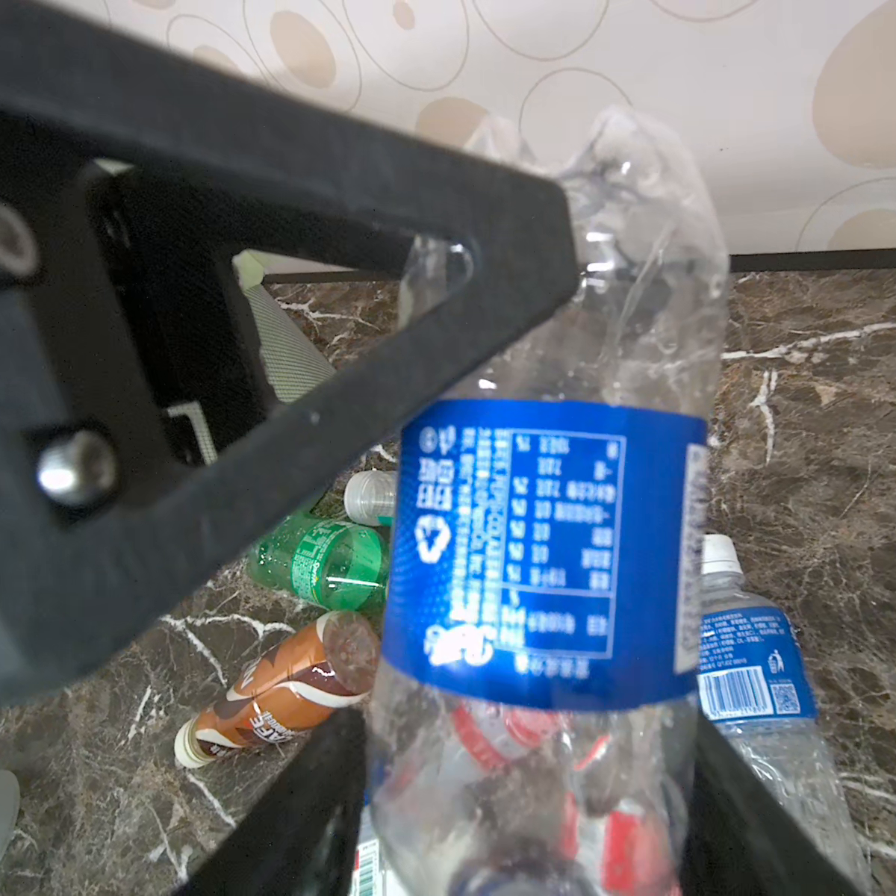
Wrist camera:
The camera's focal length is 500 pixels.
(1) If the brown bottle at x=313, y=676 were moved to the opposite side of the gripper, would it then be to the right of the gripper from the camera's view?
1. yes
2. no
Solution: 1
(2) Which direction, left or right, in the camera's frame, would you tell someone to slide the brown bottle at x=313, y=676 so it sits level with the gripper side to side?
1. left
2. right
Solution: 2
